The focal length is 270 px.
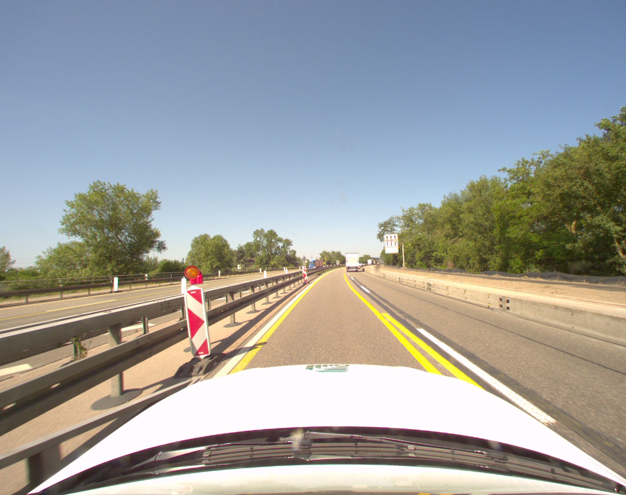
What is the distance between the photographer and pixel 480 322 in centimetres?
647

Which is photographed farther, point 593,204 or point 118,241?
point 118,241

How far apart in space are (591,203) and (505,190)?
8970 mm

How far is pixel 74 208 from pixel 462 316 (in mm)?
37749

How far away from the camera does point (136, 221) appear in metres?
33.8

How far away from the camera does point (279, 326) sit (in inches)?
259

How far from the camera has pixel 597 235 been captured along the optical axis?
1467 cm

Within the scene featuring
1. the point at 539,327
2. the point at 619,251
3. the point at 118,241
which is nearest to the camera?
the point at 539,327

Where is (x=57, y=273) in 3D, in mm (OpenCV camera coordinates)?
(-26800, 2731, 29745)

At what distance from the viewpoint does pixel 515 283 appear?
14.7 metres

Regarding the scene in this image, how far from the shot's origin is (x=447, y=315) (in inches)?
291

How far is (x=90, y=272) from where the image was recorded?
27974 mm

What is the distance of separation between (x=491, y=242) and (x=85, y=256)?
138ft

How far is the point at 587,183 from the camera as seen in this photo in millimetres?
14332

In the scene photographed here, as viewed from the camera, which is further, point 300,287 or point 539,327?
point 300,287

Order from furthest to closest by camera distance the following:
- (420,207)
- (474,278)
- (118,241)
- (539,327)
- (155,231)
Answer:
(420,207) > (155,231) > (118,241) > (474,278) > (539,327)

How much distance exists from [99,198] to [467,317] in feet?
116

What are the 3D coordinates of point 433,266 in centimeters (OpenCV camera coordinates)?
(2113, 326, 4613)

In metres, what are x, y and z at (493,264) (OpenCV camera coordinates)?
(17.69, 1.67, 25.67)

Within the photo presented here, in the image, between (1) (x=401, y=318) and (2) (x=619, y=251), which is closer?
(1) (x=401, y=318)

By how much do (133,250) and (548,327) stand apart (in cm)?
3782

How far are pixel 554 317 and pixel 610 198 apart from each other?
1436 centimetres

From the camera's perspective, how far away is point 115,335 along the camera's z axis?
11.2 feet
